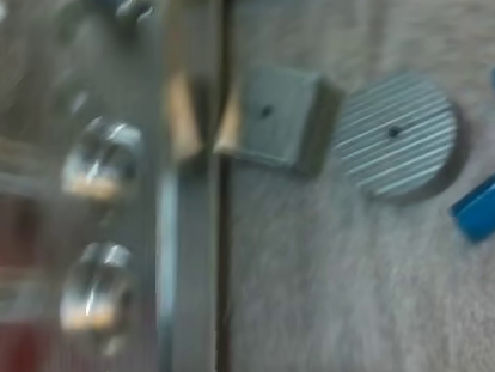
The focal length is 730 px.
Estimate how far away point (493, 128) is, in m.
0.28
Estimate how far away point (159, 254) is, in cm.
27.4
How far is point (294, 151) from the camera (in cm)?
28.4
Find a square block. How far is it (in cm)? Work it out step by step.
Position in the image: (277, 120)
Edge pixels: (266, 166), (294, 68)
Apparent span = √((294 − 266)² + (166 − 68)²) = 102 px
Actual span ≈ 4.1 cm
Distance from the camera = focal length × actual span / apparent span = 730 × 4.1 / 102 = 29.3 cm
